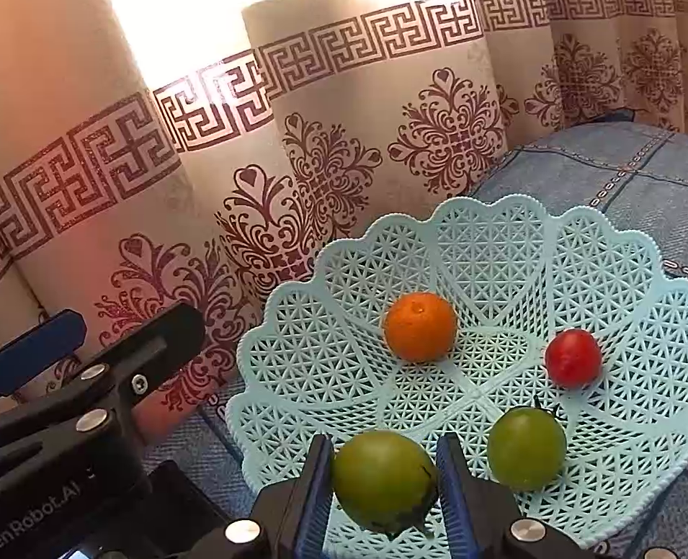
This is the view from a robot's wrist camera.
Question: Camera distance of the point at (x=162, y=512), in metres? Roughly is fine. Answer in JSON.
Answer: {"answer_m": 0.20}

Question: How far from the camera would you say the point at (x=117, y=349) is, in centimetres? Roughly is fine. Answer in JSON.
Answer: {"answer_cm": 11}

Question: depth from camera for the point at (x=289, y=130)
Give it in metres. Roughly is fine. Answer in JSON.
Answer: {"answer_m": 0.37}

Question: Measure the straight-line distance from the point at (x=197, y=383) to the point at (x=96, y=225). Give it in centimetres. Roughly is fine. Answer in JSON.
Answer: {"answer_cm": 12}

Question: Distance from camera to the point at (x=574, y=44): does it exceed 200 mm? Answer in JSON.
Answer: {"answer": true}

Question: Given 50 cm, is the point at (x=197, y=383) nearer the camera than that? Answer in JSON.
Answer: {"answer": true}

